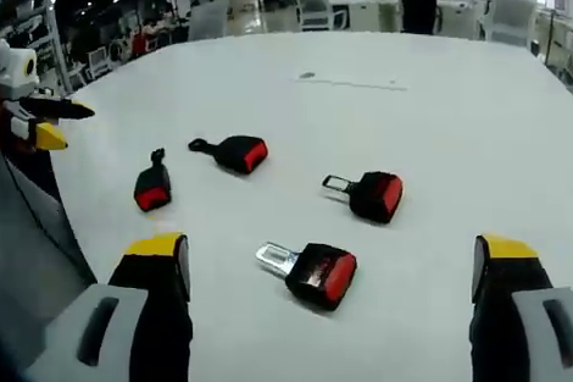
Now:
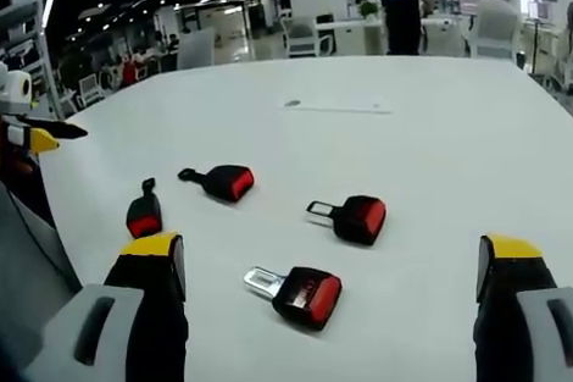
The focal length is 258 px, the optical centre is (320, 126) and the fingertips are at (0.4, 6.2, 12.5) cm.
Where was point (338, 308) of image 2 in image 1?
[352, 287]
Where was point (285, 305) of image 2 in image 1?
[299, 284]
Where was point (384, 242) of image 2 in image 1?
[401, 220]
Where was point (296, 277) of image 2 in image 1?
[311, 254]
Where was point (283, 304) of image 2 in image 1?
[297, 282]
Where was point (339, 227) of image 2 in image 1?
[355, 203]
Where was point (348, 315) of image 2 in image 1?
[362, 295]
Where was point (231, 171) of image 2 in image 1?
[244, 142]
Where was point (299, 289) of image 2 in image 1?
[314, 267]
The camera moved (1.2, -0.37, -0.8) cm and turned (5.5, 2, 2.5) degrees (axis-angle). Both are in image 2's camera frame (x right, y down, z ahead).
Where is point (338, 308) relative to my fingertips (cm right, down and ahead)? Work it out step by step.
Same point in image 1: (352, 287)
Lens distortion: too large to triangulate
Estimated depth ~ 18.2 cm
Right of the camera ~ 1.5 cm
Down from the camera ~ 15.7 cm
From the fingertips = (right, down, depth) - fingertips = (1.5, 15.7, 18.2) - (0.4, 6.2, 12.5) = (1.1, 9.5, 5.7) cm
Between the fingers? no
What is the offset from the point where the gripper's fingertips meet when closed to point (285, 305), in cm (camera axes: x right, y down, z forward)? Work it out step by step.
Same point in image 1: (299, 284)
Lens distortion: too large to triangulate
Estimated depth ~ 16.7 cm
Right of the camera ~ -2.8 cm
Down from the camera ~ 14.3 cm
From the fingertips = (right, down, depth) - fingertips = (-2.8, 14.3, 16.7) - (0.4, 6.2, 12.5) = (-3.2, 8.1, 4.2) cm
Between the fingers? no
